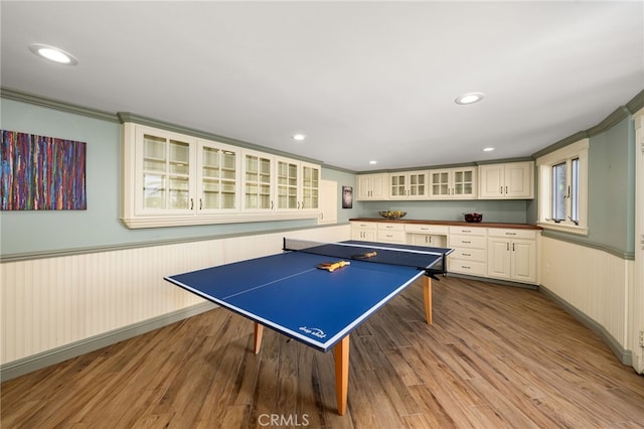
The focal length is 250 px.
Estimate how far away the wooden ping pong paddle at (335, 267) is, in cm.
221.9
